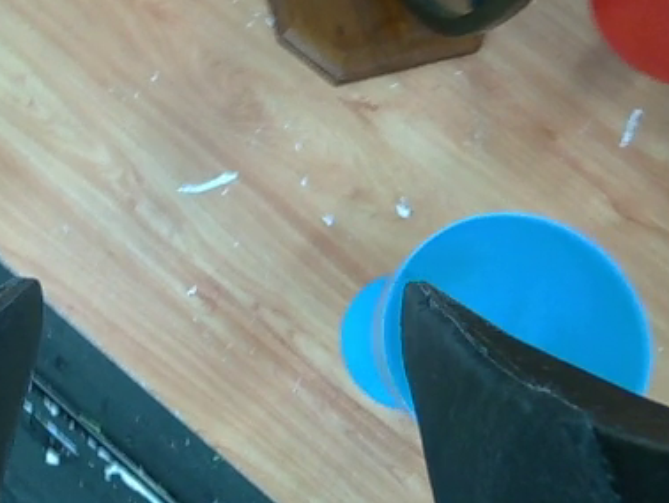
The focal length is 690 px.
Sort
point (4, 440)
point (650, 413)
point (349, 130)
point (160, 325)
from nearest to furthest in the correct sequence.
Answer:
point (650, 413) < point (4, 440) < point (160, 325) < point (349, 130)

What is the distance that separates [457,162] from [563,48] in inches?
3.87

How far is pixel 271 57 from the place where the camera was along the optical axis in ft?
1.33

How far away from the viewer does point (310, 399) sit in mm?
383

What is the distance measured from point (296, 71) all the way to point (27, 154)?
167 millimetres

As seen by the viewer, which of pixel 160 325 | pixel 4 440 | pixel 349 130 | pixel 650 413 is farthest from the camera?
pixel 349 130

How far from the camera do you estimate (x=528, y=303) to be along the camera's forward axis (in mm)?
291

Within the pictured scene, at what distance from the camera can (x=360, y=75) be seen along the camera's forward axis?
0.41m

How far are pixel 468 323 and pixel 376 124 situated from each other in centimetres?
30.0

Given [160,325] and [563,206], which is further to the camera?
[563,206]

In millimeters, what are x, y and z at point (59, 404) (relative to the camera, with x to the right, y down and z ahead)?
(-157, 88, 382)

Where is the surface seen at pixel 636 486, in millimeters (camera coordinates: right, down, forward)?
(27, 21, 66)

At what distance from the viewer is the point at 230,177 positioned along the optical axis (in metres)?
0.40

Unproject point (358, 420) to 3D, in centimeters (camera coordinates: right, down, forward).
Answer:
(1.2, 9.1, 38.4)

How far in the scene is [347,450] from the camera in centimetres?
38.2

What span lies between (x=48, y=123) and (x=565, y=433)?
0.38m

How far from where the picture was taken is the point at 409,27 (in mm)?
403

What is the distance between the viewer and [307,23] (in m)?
0.40

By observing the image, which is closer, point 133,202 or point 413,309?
point 413,309

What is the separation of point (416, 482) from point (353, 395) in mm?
56

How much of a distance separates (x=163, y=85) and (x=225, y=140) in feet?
0.17

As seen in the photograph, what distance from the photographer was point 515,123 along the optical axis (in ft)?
1.37

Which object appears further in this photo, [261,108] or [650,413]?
[261,108]
